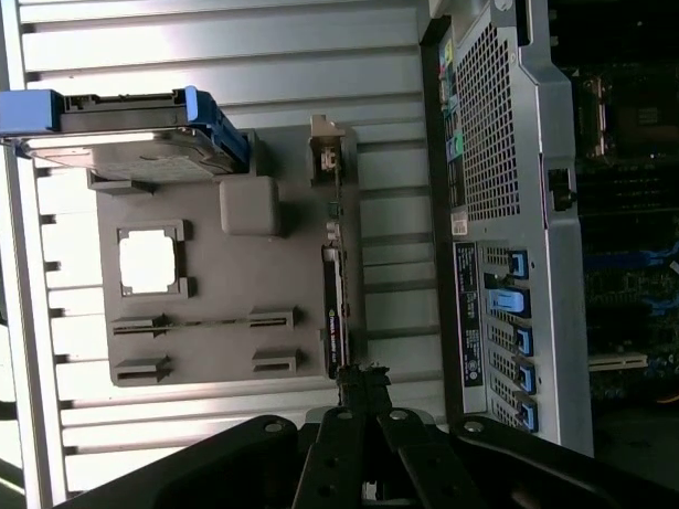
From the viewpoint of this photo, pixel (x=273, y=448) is 95 millimetres away.
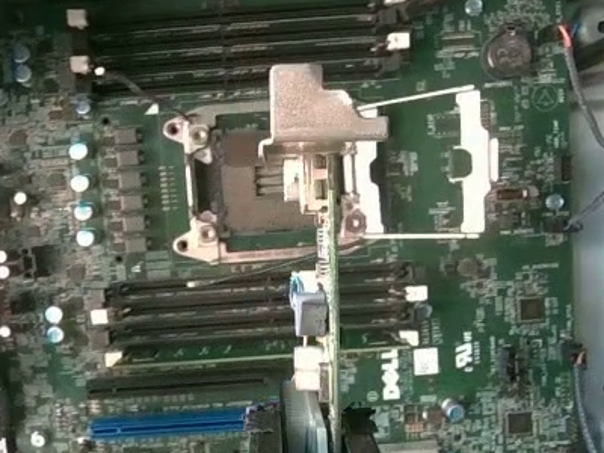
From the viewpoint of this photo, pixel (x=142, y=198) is 280 millimetres away.
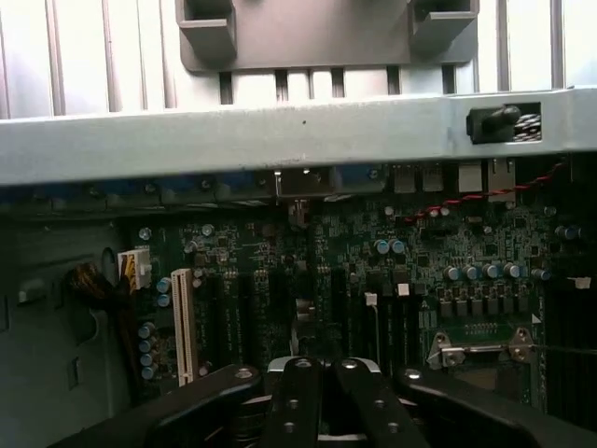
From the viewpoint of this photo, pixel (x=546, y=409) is 249 millimetres away.
